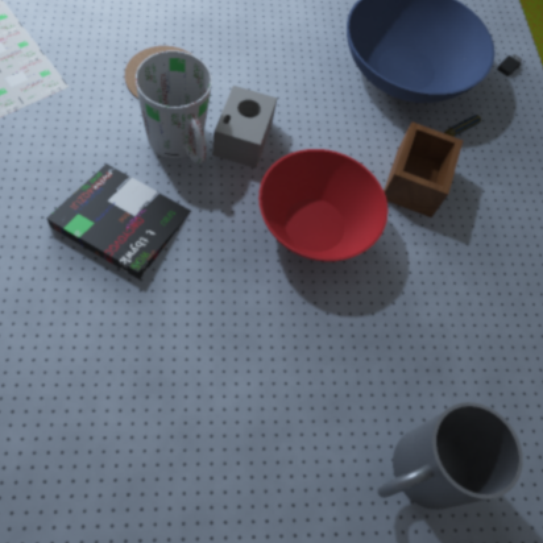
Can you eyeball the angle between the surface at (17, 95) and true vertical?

~90 degrees.

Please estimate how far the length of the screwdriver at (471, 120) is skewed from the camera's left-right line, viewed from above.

~34 degrees.

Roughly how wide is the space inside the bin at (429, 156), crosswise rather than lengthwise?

~0.046 metres.

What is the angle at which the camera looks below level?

~64 degrees.

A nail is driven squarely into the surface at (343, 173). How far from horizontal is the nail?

~31 degrees.

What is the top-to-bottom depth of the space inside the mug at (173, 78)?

~0.093 metres.

